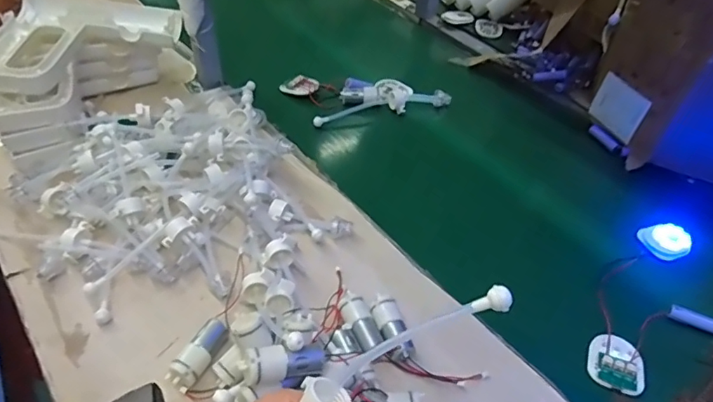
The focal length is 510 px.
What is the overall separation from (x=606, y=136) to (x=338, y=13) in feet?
4.365

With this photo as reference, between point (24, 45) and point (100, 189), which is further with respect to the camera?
point (24, 45)

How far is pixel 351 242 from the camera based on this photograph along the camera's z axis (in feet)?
1.882

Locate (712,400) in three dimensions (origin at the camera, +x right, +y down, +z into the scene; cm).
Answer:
(32.8, 18.4, 47.4)

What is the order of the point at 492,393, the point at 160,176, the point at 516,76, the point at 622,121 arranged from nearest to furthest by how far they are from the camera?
the point at 492,393 < the point at 160,176 < the point at 622,121 < the point at 516,76

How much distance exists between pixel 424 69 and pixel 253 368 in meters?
0.838

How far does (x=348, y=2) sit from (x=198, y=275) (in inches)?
59.88

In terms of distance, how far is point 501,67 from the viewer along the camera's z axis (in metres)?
0.864

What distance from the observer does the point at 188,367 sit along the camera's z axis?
0.436m

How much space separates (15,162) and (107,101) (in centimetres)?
18.1

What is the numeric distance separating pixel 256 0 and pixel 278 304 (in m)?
1.577

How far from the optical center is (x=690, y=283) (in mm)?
576

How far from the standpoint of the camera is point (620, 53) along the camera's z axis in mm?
696

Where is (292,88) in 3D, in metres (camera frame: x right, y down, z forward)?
(-0.097, -0.171, 0.782)

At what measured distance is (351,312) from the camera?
0.487 metres

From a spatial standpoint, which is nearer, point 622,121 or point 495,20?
point 622,121

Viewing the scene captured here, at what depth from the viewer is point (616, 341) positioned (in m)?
0.500

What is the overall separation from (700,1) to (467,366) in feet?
1.620

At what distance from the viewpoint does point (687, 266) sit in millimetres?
594

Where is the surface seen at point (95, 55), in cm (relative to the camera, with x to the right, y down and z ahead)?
(-34.5, -19.2, 67.8)

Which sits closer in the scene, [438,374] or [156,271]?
[438,374]

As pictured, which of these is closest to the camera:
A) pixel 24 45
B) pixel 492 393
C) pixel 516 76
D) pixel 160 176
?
pixel 492 393

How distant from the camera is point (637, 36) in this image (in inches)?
26.29
